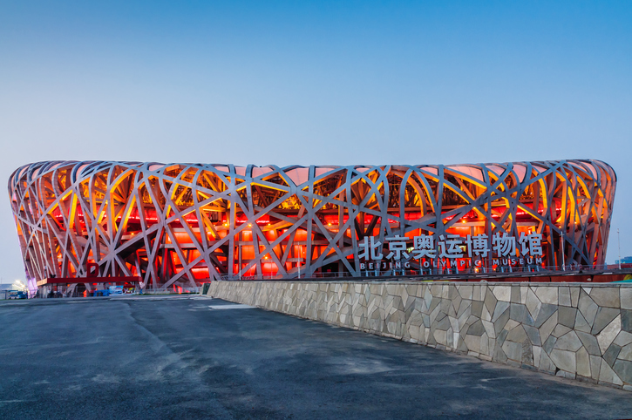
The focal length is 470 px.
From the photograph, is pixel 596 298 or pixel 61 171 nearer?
pixel 596 298

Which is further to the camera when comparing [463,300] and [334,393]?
[463,300]

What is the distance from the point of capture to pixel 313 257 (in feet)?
208

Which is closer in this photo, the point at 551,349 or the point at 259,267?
the point at 551,349

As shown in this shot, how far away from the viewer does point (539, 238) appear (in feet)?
164

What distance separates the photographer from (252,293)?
2223 centimetres

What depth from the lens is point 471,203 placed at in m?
58.2

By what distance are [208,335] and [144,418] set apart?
6.66 metres

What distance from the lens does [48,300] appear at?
117 ft

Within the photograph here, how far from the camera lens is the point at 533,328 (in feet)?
21.3

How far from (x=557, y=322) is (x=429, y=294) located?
3.09 m

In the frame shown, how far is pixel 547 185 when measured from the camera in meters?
61.2

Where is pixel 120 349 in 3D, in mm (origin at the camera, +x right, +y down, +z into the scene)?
(-3592, 2574, 8727)

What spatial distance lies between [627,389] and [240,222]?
62510mm

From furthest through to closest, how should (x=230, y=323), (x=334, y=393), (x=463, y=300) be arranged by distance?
(x=230, y=323) > (x=463, y=300) > (x=334, y=393)

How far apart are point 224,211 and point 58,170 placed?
20.7m

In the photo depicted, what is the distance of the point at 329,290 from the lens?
1389 cm

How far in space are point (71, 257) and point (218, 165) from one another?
20484 millimetres

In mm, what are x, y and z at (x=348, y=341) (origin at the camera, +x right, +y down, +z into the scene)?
(646, 2627, 9500)

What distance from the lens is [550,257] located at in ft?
199

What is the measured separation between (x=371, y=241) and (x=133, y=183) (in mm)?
29376

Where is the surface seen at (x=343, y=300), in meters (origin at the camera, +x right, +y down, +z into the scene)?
(0.75, 2.43, 12.80)

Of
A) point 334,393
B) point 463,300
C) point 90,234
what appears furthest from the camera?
point 90,234
